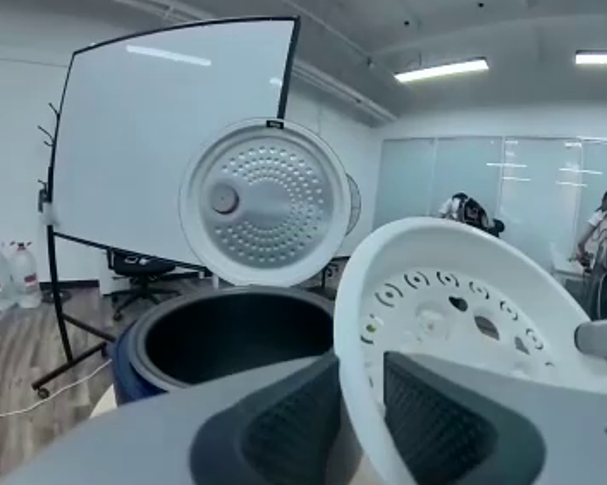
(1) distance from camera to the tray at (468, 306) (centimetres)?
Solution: From the viewpoint of this photo, the tray at (468, 306) is 14.9 cm away.
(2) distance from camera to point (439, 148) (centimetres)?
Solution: From the viewpoint of this photo, point (439, 148) is 361.7 cm away.
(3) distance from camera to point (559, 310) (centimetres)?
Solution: From the viewpoint of this photo, point (559, 310) is 12.5 cm away.
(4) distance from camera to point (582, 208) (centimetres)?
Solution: From the viewpoint of this photo, point (582, 208) is 209.4 cm away.
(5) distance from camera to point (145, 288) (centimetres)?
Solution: From the viewpoint of this photo, point (145, 288) is 226.2 cm away.
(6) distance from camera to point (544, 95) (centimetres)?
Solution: From the viewpoint of this photo, point (544, 95) is 228.8 cm away.
